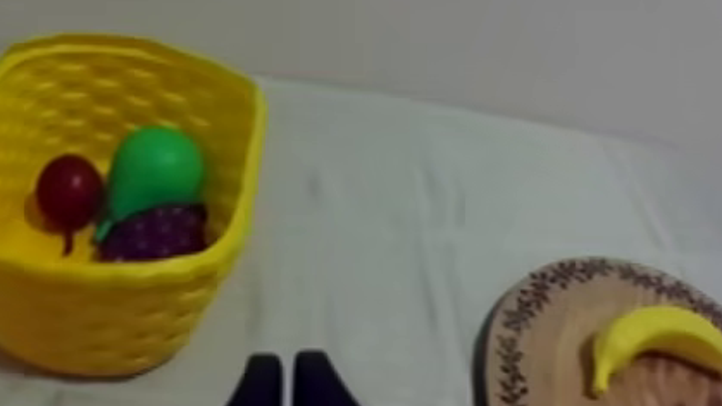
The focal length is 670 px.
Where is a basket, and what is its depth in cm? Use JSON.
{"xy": [100, 308], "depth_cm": 30.7}
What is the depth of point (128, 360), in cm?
35.2
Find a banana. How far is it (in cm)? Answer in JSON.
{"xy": [659, 338], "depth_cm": 41.9}
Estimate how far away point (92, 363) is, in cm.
34.6
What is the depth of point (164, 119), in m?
0.474
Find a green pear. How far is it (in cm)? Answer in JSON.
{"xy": [154, 171], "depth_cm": 43.1}
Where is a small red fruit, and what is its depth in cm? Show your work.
Position in the image: (71, 191)
Endpoints: (39, 177), (94, 221)
Size in pixels = √((94 - 39)² + (221 - 177)²) = 70 px
Physical size ≈ 4.8 cm
Distance from the camera = focal length × physical size / size in pixels = 670 × 4.8 / 70 = 45.9 cm
